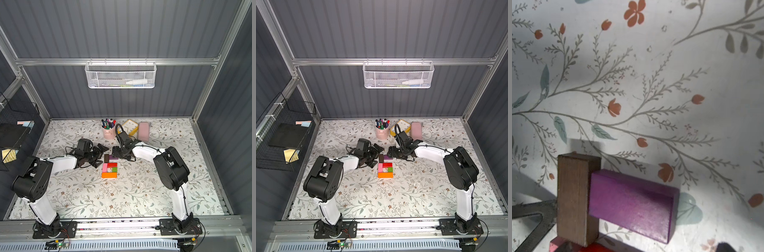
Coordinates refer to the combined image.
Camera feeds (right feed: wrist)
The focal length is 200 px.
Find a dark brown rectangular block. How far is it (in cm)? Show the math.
Pixel: (575, 200)
Opposite edges: (576, 243), (579, 154)
Size in pixels = √((579 - 576)² + (243 - 154)²) = 89 px
True size ≈ 6.2 cm
Distance = focal length × true size / size in pixels = 200 × 6.2 / 89 = 13.9 cm
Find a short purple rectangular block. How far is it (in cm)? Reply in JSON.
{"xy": [632, 206], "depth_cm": 12.5}
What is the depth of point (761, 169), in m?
0.107
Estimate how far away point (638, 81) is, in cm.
13.5
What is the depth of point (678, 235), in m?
0.129
